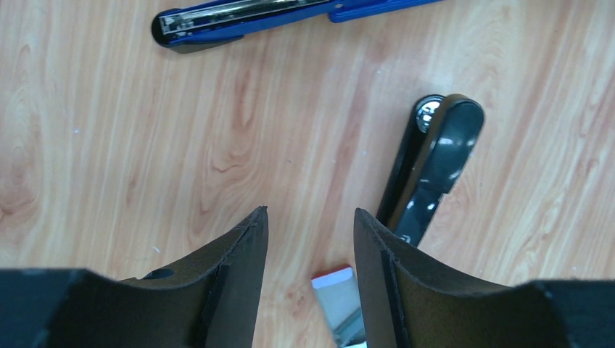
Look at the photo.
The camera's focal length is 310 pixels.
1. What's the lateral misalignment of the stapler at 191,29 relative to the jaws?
Left by 0.091m
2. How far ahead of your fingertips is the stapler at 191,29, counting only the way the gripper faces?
0.153m
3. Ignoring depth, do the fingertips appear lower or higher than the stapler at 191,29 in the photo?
Lower
